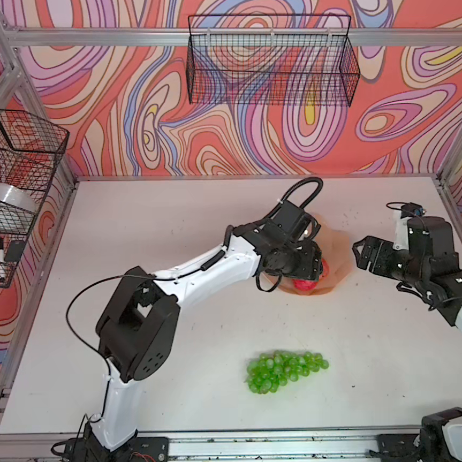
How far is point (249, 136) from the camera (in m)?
1.175
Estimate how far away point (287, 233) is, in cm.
70.0
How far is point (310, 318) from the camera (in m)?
0.939
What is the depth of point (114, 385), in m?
0.552
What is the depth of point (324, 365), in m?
0.856
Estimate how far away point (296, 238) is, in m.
0.727
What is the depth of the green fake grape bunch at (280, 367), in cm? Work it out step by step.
Real size ≈ 15.6 cm
Endpoints: (247, 383), (314, 351)
Apparent size = √((314 - 247)² + (383 - 351)²) = 74 px
Focal length ≈ 390 px
Depth = focal length × real size / apparent size = 390 × 15.6 / 74 = 82.2 cm
